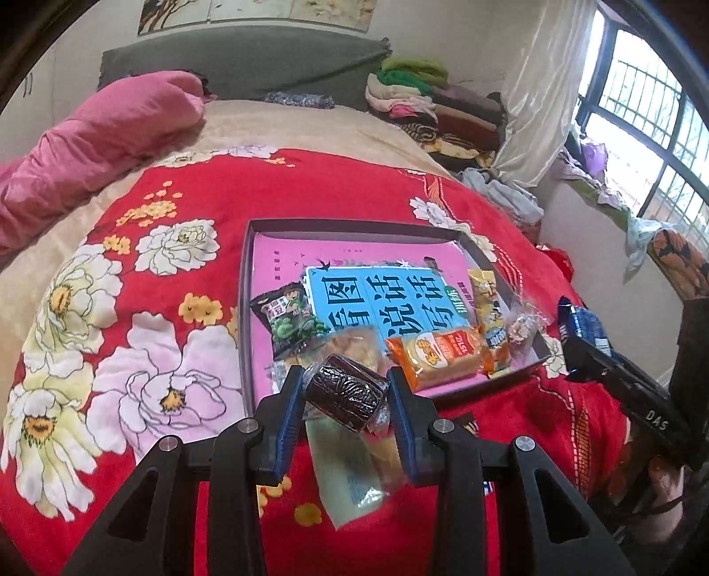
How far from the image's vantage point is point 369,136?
89.7 centimetres

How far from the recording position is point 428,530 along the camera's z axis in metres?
0.140

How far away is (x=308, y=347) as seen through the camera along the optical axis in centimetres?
20.3

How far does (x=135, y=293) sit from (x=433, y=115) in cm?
179.6

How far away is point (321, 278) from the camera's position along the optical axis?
0.948 ft

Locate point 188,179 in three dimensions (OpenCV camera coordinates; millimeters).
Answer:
(-276, -213, 377)

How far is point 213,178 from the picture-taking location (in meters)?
0.391

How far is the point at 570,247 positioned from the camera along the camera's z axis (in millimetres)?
1296

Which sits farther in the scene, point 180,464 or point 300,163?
point 300,163

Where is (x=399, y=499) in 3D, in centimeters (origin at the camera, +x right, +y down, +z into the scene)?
(3.6, 13.9, 15.5)

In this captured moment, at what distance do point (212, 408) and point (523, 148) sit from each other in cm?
192.9

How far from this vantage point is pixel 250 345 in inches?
8.38

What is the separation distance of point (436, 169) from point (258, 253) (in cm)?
68.4

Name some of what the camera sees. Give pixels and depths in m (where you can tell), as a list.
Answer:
- green pea packet (290, 324): 0.212 m
- shallow box (245, 311)
- orange cake packet (437, 353): 0.218 m
- clear wrapper (346, 392)
- pink quilt (89, 145)
- pale green wrapper (349, 474): 0.150 m

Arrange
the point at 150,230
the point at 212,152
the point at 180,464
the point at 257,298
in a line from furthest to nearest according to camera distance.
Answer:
1. the point at 212,152
2. the point at 150,230
3. the point at 257,298
4. the point at 180,464

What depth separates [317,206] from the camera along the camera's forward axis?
0.397m

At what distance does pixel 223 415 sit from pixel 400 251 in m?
0.283

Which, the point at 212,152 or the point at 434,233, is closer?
the point at 434,233
